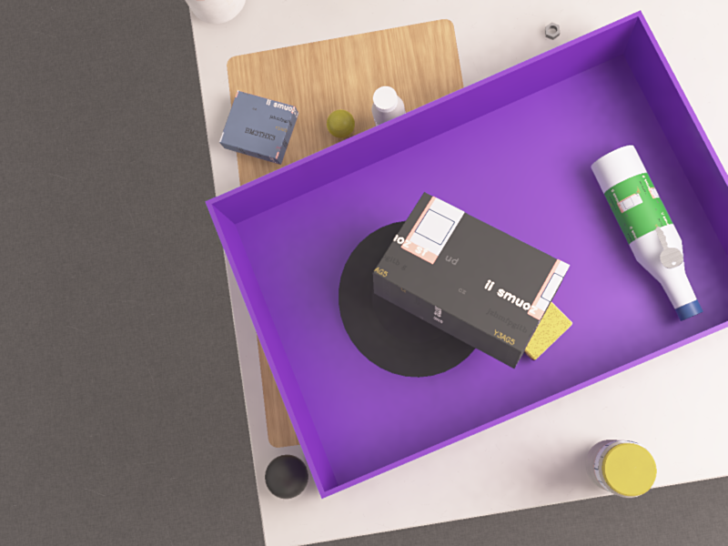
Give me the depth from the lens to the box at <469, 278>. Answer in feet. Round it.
About 3 ft.
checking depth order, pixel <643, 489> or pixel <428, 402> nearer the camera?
Pixel <643, 489>.
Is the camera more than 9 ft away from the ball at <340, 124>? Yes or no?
No.
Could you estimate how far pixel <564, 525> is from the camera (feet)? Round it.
About 6 ft.
